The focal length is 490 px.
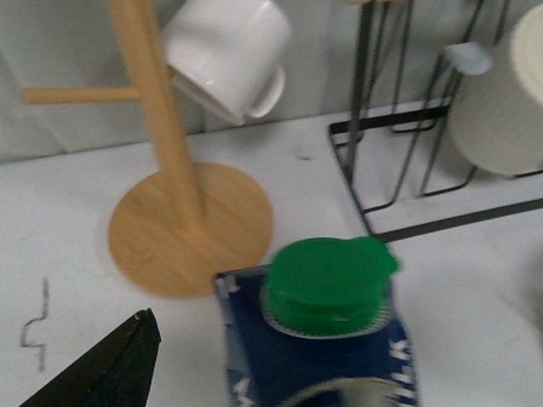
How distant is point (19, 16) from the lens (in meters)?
0.31

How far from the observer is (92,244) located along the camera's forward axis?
0.38 m

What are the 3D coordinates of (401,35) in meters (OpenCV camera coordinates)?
(0.100, -0.128, 0.366)

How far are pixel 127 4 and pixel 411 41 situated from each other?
233mm

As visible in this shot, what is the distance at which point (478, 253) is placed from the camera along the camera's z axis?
0.36 metres

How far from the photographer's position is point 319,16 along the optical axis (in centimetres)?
36.0

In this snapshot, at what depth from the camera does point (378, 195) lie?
39.8 cm

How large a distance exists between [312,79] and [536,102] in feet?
0.66

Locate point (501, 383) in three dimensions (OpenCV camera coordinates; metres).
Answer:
(0.148, 0.116, 0.300)

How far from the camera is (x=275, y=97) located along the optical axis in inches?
13.44

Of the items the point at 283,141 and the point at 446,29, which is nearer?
the point at 446,29

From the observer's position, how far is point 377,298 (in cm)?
11.7

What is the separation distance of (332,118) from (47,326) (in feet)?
0.97

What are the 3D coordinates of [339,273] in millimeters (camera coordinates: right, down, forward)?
(18, 18, 123)

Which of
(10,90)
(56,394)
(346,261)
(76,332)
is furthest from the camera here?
(10,90)

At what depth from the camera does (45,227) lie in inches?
15.49

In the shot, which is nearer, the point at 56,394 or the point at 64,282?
the point at 56,394

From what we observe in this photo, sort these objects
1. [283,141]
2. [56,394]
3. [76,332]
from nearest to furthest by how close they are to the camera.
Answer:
1. [56,394]
2. [76,332]
3. [283,141]

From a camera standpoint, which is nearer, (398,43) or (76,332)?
(76,332)

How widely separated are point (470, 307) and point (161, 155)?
0.774 feet

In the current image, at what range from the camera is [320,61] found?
0.40m

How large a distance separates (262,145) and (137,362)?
362 millimetres

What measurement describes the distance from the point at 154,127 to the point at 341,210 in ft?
0.56
